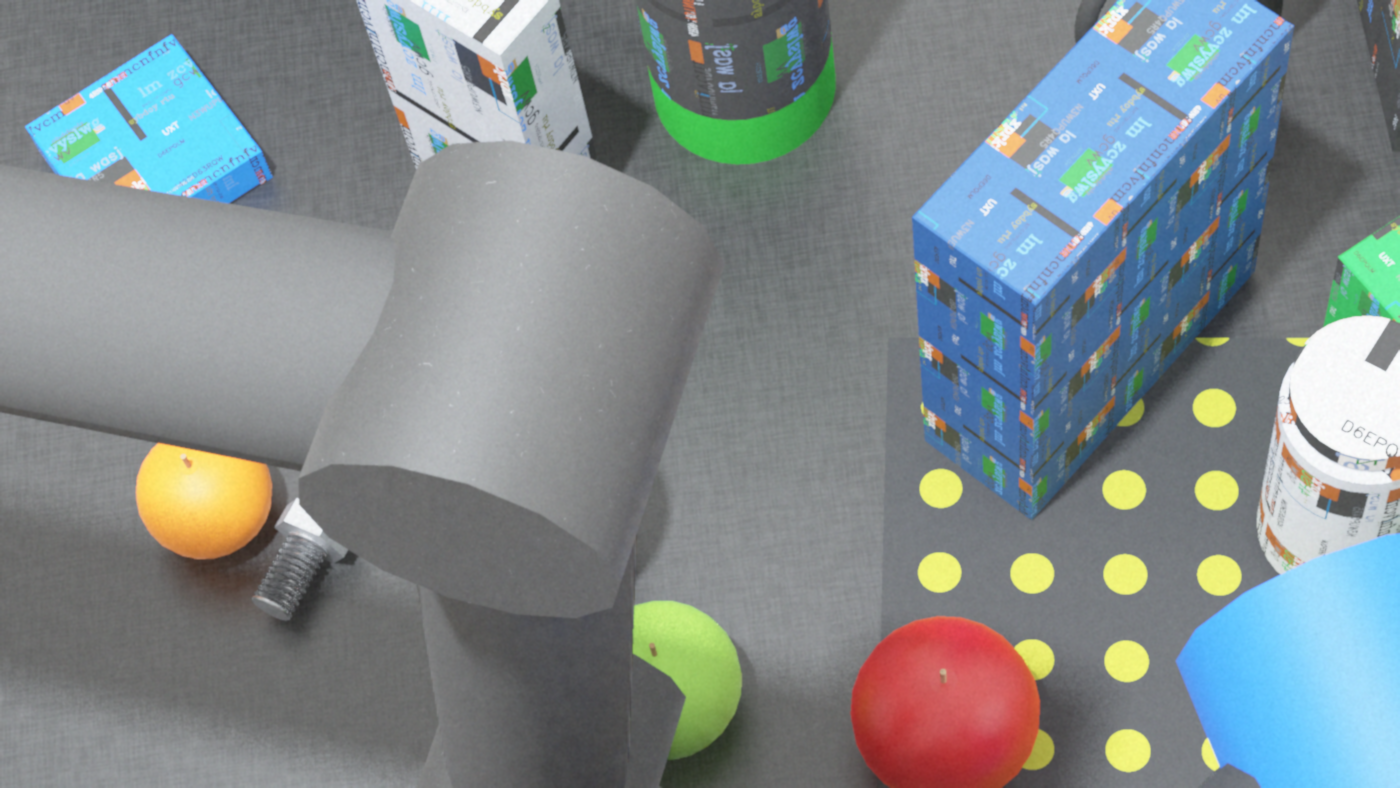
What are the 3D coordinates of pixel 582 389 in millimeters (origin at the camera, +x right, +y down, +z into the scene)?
(-28, -1, 708)

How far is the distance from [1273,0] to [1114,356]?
209mm

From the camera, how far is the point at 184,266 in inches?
29.27

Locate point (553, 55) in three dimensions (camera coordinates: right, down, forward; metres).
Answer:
(-0.063, -0.146, 1.261)

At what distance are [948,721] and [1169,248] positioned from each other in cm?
21.5

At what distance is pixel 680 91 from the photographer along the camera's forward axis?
1349 millimetres

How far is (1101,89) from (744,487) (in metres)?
0.27

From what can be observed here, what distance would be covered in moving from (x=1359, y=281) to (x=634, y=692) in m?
0.37

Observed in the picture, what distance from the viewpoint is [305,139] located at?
1.42m

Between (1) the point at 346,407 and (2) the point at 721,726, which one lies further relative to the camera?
(2) the point at 721,726

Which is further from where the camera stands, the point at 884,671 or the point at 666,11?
the point at 666,11

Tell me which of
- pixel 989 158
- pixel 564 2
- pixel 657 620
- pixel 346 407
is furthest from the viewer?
pixel 564 2

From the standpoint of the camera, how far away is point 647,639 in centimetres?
122.4

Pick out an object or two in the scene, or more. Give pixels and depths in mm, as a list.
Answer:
- box (1095, 236): 1124 mm

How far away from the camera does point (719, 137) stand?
1373 millimetres

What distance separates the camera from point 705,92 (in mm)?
1339

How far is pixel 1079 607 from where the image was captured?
1.28m

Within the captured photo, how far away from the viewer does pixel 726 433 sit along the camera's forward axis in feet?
4.37
